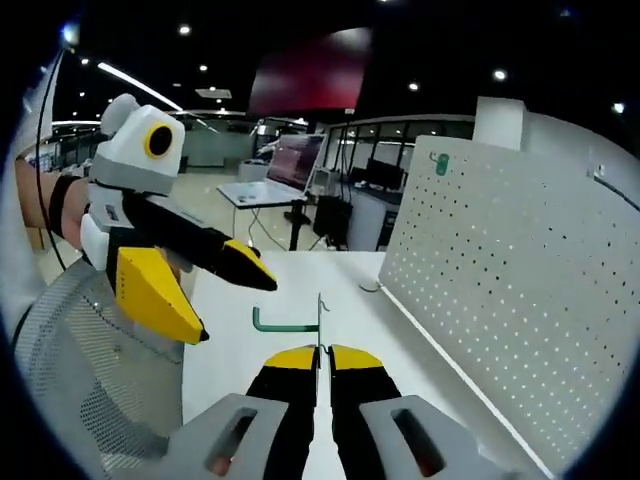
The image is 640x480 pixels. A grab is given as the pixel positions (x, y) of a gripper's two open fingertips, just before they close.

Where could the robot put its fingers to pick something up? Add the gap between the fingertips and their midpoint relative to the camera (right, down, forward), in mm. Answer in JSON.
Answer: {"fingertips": [[265, 360], [287, 334]], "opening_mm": 33, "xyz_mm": [-35, 76, 146]}

